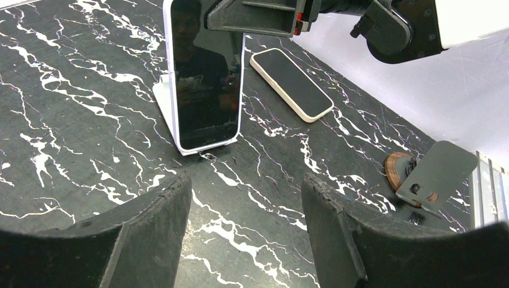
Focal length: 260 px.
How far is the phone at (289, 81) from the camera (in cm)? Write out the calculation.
Real span ≈ 15.2 cm
Edge pixels: (260, 52), (322, 115)
Span in the image = sqrt((322 - 260)^2 + (115 - 52)^2) = 88 px
Distance = focal length * real span / span in the image = 260 * 15.2 / 88 = 44.9 cm
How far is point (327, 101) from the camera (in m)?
0.431
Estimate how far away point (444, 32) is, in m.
0.230
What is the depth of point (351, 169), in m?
0.380
